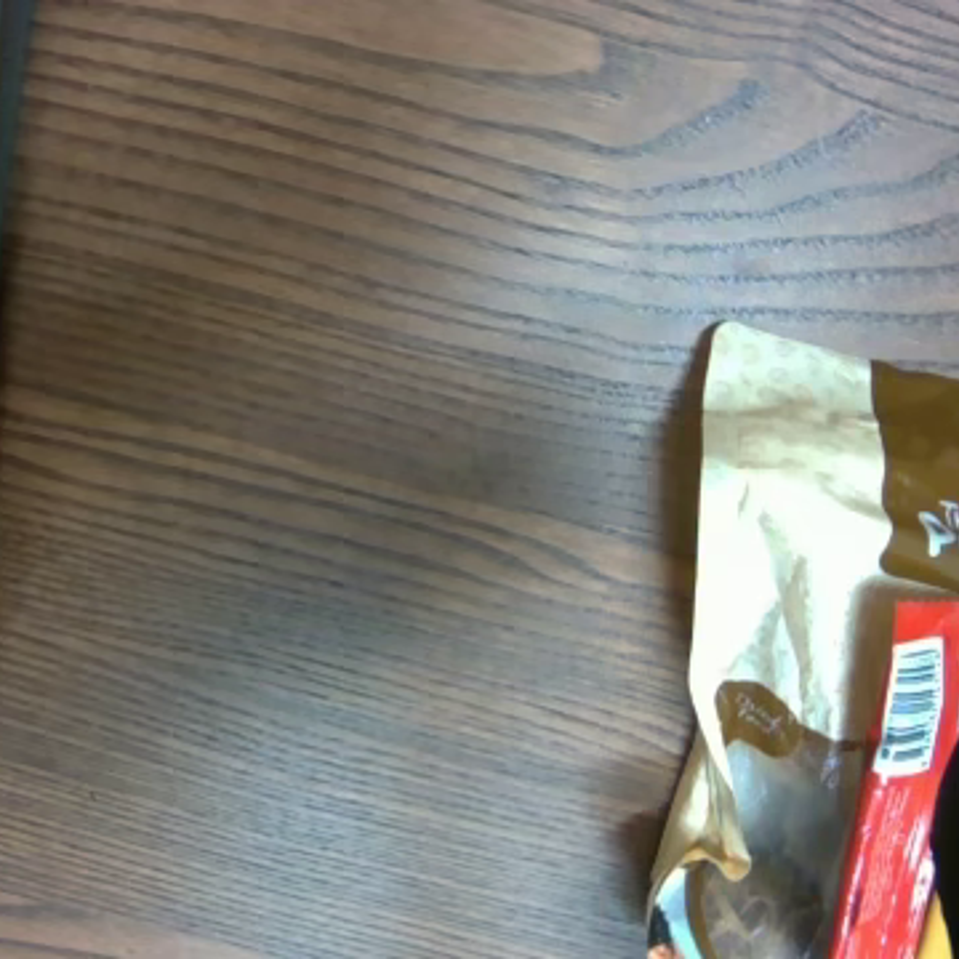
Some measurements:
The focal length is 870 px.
Question: How far would my fingertips travel in a straight line to get to the brown pouch? I need it in cm. Round it.
Answer: 17

Question: How far would my fingertips travel in a straight line to get to the barcode label? I need it in cm. Round it.
Answer: 15

